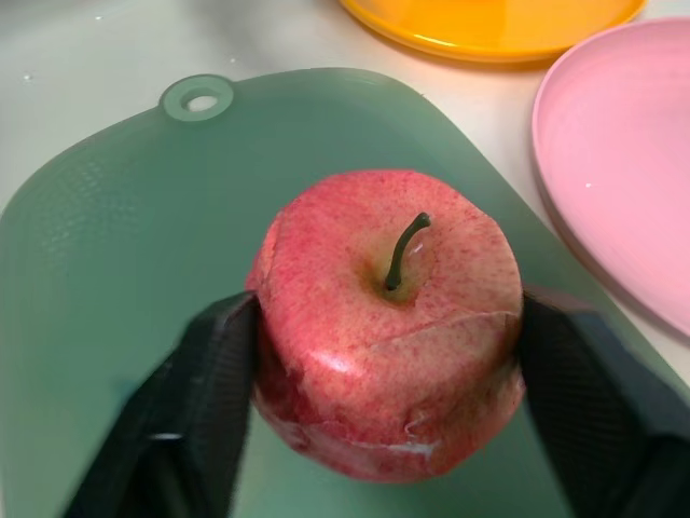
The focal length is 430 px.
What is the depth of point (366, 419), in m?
0.075
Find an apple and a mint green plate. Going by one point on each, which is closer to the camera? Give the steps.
Apple: at (384, 280), depth ≈ 8.8 cm
Mint green plate: at (137, 227), depth ≈ 17.4 cm
Comparison: 8.8 < 17.4
Closer: apple
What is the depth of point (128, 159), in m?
0.191
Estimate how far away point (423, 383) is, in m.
0.074
